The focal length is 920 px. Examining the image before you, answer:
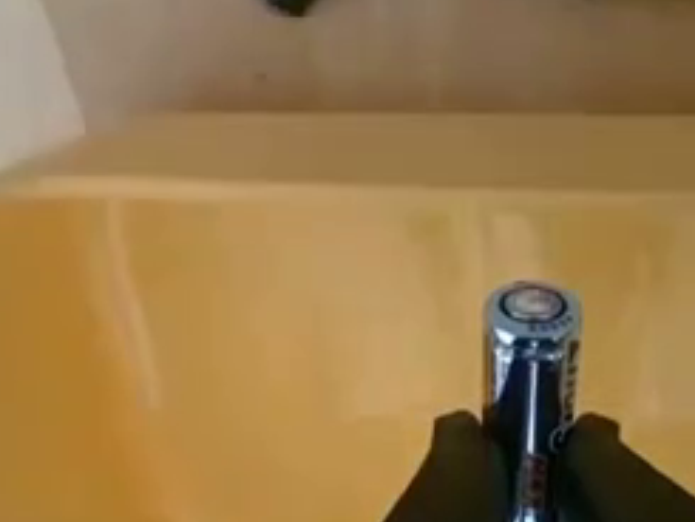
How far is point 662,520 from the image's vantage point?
0.075 metres

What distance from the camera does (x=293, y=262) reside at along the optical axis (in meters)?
0.184

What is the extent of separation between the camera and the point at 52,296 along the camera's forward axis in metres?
0.178

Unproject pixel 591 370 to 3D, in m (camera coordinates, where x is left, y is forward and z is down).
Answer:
(-0.049, 0.178, 0.022)

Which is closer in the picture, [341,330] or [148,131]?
[148,131]

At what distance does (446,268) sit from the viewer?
0.176m

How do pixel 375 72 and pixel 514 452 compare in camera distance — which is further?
pixel 375 72

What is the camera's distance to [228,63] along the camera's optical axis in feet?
0.558

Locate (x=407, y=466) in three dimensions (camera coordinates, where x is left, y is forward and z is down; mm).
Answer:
(-13, 200, 45)

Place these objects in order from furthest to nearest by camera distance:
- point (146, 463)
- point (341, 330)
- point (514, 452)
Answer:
point (146, 463) > point (341, 330) > point (514, 452)

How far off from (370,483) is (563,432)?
0.366 ft

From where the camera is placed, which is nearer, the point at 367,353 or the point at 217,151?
the point at 217,151

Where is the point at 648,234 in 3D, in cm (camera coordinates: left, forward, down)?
(-5.5, 16.2, -0.5)

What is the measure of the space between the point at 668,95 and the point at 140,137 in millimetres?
89

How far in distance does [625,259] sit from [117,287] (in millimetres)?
102

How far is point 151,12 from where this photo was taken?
0.169 metres

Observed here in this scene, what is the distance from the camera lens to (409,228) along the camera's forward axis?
0.174m

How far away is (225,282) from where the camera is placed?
0.190m

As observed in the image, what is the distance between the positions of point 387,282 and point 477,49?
0.049 m

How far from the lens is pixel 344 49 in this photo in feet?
0.536

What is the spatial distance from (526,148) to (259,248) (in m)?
0.065

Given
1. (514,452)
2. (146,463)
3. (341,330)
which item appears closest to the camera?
(514,452)

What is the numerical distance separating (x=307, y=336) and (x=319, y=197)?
0.229 ft
